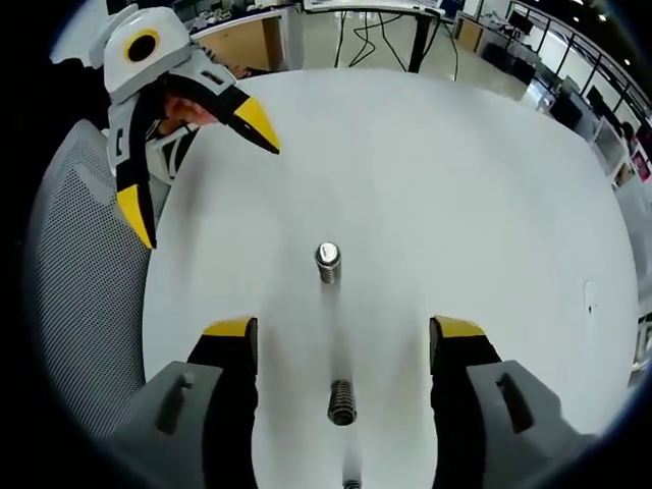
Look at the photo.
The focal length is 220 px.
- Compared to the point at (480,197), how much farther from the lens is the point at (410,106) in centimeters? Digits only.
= 7.5
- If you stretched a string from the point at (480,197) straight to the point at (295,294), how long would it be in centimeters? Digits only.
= 22.9
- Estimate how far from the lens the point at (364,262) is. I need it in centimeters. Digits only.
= 17.8
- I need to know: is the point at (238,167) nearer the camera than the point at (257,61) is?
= yes
